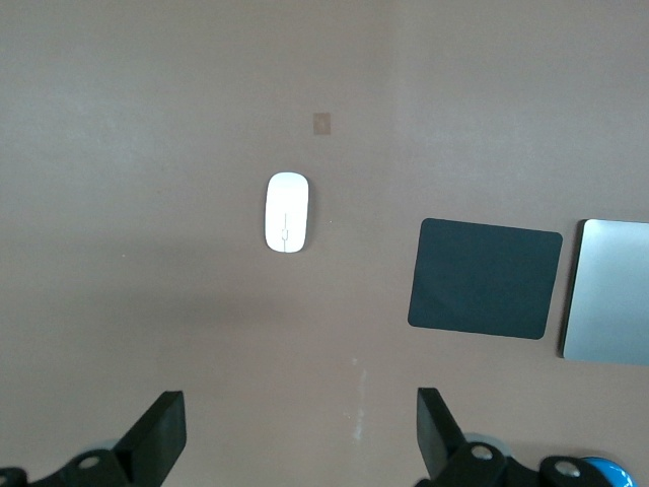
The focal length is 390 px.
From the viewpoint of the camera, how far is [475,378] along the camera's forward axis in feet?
1.960

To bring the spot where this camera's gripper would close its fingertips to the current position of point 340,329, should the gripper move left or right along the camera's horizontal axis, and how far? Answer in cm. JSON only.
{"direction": "right", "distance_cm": 2.9}

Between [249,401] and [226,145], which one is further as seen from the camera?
[249,401]

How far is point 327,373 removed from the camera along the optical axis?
0.599 metres

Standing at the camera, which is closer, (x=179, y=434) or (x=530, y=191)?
(x=179, y=434)

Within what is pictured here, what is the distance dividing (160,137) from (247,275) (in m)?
0.229

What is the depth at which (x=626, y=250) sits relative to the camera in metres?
0.560

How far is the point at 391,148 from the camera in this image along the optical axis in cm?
54.8

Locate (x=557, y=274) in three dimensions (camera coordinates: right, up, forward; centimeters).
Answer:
(33.7, -3.9, 57.3)

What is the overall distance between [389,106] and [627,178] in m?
0.351

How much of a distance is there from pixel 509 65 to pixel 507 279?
29.8 cm

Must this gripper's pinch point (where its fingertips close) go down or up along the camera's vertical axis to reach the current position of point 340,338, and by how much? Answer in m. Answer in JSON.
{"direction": "down", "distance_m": 0.073}

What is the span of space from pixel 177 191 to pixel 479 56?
0.456 meters

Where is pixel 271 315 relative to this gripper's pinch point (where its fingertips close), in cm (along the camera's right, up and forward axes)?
(-7.4, -3.8, 42.1)

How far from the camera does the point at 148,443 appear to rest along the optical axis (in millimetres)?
120

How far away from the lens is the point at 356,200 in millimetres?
559

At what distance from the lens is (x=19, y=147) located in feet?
1.811

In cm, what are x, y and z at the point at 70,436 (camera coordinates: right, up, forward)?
(-40.9, -30.0, 61.9)

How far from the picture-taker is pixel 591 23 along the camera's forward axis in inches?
20.46

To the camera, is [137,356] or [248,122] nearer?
[248,122]

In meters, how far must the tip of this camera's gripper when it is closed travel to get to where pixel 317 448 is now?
0.521

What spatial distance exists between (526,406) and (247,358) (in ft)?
1.432

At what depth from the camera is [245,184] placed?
0.557 metres

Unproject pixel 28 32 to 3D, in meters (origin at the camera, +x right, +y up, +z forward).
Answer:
(-0.404, 0.290, 0.529)

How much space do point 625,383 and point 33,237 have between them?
3.000ft
